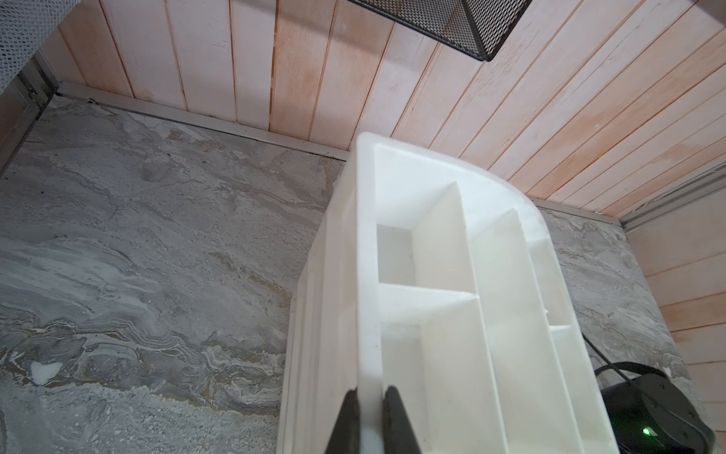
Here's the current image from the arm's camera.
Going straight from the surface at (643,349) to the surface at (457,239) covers 0.610 metres.
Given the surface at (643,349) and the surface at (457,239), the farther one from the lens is the surface at (643,349).
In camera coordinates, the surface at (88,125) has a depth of 0.368 metres.
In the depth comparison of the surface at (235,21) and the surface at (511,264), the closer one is the surface at (511,264).
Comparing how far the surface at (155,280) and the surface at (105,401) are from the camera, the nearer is the surface at (105,401).
